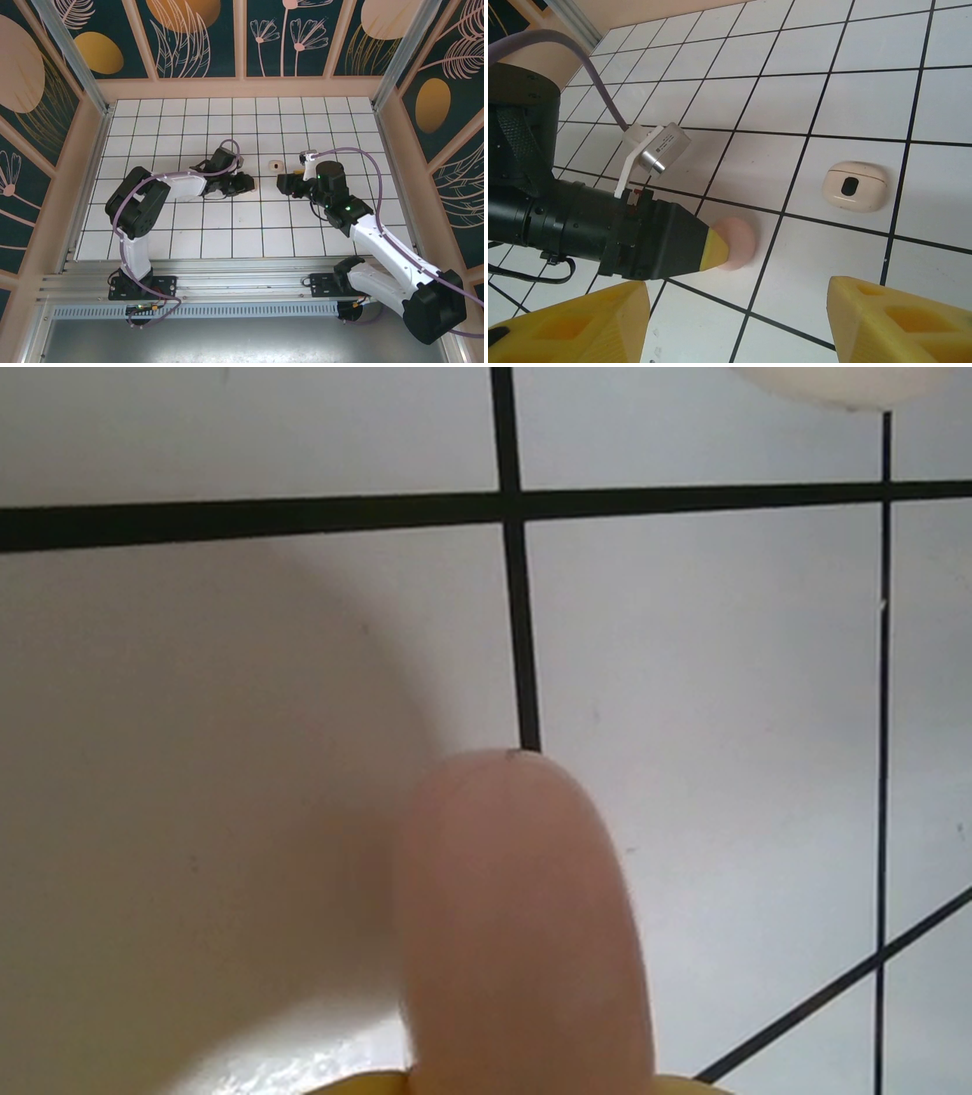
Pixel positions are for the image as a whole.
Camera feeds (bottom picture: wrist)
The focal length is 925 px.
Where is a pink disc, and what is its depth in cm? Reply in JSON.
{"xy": [526, 1012], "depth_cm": 6.9}
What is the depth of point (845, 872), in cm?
19.0
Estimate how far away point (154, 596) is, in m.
0.090
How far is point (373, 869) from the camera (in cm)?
11.2
